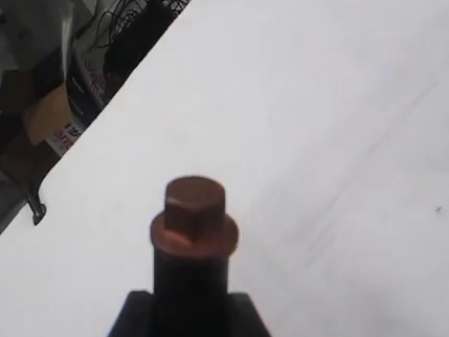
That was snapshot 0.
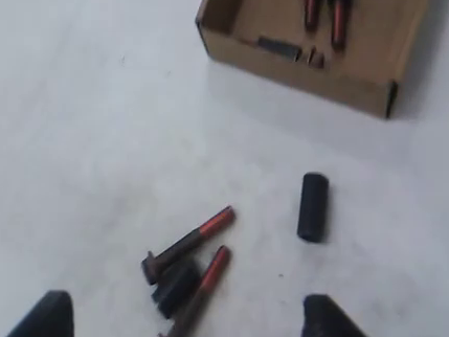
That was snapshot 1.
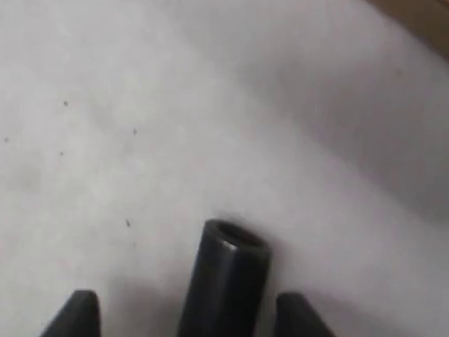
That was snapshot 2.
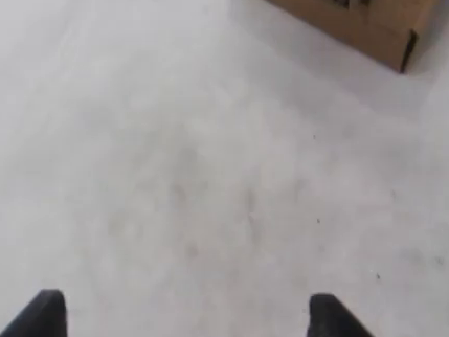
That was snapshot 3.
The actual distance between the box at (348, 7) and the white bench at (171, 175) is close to 0.160m.
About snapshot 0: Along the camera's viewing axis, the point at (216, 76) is 0.565m out.
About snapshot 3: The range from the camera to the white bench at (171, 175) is 0.348m.
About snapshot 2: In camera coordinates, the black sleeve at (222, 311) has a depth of 0.111m.
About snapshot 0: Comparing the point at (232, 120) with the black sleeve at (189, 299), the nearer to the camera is the black sleeve at (189, 299).
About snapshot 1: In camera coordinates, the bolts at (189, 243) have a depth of 0.322m.
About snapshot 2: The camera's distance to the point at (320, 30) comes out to 0.121m.
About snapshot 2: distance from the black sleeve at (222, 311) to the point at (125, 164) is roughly 0.043m
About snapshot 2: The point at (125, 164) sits 0.128m from the camera.
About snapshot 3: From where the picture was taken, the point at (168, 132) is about 0.360m away.
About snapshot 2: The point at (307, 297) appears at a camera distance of 0.124m.
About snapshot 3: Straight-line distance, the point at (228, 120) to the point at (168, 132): 0.043m.
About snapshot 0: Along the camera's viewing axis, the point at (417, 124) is 0.380m out.
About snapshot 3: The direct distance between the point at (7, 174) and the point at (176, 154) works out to 0.127m.
